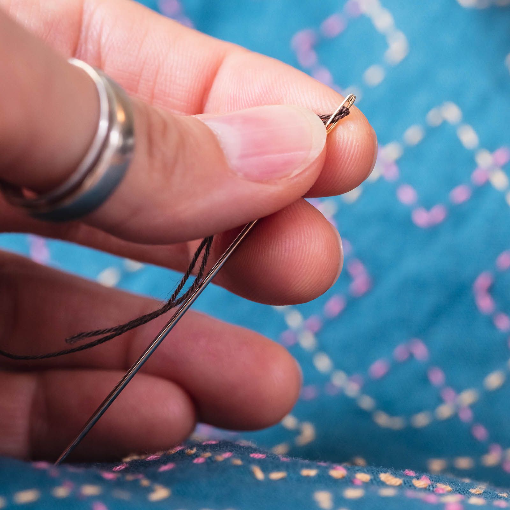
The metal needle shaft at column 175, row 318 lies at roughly 10.6 cm from the camera.
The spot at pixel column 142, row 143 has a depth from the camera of 8.5 cm.
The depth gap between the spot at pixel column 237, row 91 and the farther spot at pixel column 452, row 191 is 2.9 cm.
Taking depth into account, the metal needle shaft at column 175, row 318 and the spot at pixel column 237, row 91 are 3.8 cm apart.
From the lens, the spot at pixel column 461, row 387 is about 13.9 cm away.
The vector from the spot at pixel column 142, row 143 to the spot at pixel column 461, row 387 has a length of 8.1 cm.
